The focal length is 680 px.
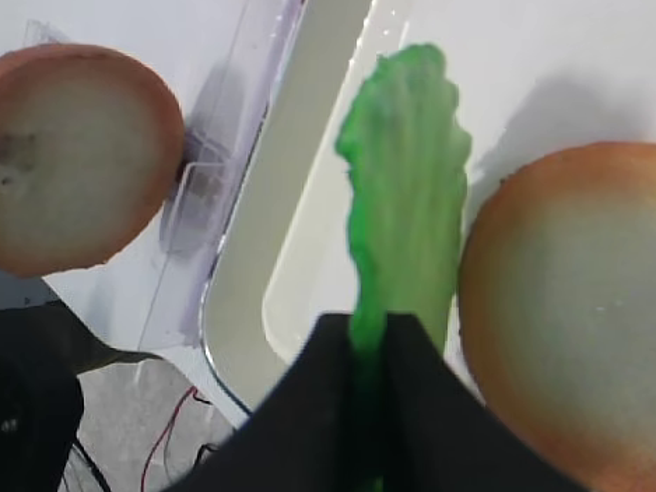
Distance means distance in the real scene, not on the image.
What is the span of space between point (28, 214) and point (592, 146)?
0.20m

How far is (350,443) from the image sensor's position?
0.344ft

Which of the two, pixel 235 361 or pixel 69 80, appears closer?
pixel 69 80

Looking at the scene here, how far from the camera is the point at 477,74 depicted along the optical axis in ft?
0.71

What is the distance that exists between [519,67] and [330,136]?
0.08m

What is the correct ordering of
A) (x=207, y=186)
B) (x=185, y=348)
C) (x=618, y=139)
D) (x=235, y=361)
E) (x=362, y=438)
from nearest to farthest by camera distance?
(x=362, y=438), (x=618, y=139), (x=235, y=361), (x=207, y=186), (x=185, y=348)

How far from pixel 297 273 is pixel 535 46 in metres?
0.12

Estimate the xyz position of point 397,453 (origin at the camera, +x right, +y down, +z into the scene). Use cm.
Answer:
(0.9, 2.7, 9.1)

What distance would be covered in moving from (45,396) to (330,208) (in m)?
0.23

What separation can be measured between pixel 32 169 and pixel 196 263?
75 mm

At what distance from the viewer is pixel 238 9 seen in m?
0.28

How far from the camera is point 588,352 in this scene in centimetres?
18.3

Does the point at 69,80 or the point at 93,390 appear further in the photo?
the point at 93,390

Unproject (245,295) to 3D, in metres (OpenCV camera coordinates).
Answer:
(-0.033, 0.020, 0.275)

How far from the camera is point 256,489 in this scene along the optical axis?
2.67 inches

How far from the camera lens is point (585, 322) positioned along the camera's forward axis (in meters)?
0.18

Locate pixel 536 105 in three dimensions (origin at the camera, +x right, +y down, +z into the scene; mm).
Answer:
(63, -43, 203)

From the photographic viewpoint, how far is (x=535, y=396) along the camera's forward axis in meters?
0.19

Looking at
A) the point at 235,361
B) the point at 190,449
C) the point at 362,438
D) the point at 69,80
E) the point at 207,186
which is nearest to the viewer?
the point at 362,438

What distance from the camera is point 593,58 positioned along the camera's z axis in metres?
0.19

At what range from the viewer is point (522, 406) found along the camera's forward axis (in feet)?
0.65

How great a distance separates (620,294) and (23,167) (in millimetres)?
201

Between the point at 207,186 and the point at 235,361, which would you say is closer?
the point at 235,361
